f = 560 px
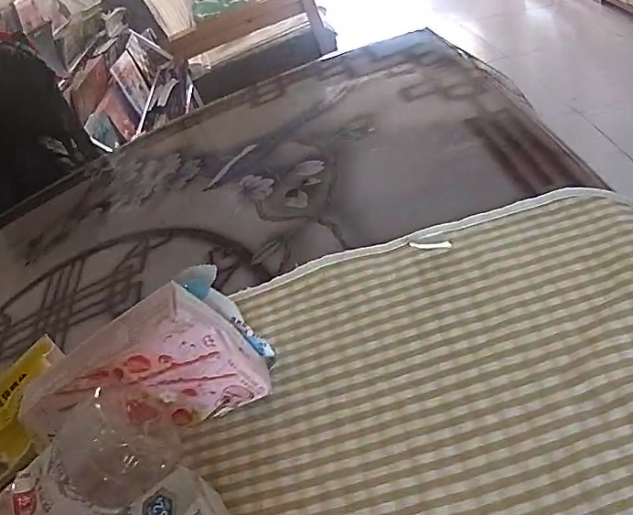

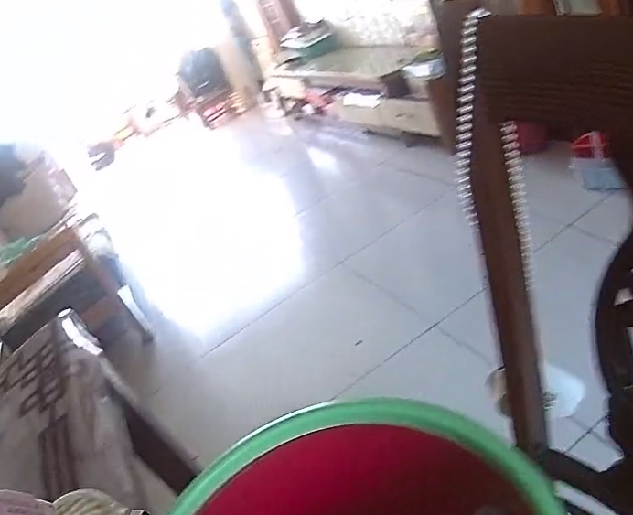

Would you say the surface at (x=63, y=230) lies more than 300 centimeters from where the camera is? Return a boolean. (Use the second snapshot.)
False
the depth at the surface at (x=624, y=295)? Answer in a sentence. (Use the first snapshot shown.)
The surface at (x=624, y=295) sits 28.0 centimeters from the camera.
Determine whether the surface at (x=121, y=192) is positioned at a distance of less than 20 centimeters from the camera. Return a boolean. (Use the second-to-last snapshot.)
False
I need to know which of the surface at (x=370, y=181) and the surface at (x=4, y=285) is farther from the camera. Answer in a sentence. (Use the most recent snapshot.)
Seen from the camera, of the surface at (x=370, y=181) and the surface at (x=4, y=285) the further one is the surface at (x=370, y=181).
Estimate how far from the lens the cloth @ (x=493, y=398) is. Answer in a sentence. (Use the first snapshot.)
Along the camera's viewing axis, the cloth @ (x=493, y=398) is 26.4 centimeters out.
